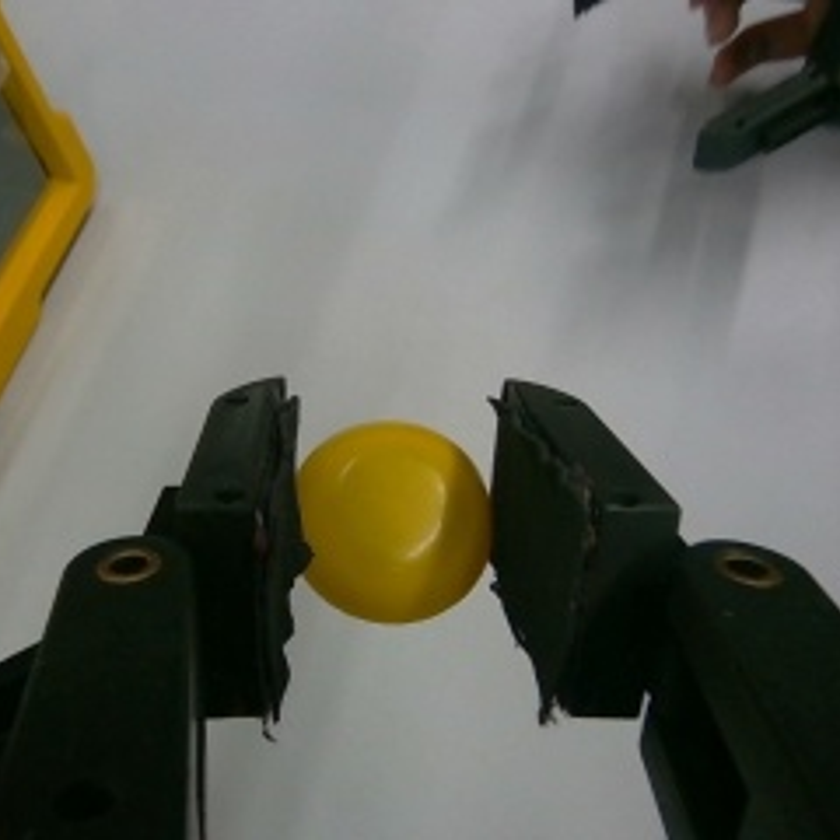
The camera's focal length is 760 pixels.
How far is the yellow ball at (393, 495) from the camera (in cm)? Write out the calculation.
Real span ~ 2.3 cm
Edge pixels: (393, 425), (393, 621)
Apparent span = 621 - 425 = 196 px
Distance = focal length * real span / apparent span = 760 * 2.3 / 196 = 8.9 cm
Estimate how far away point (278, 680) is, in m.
0.08
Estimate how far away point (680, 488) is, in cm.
29.0
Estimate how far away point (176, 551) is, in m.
0.07
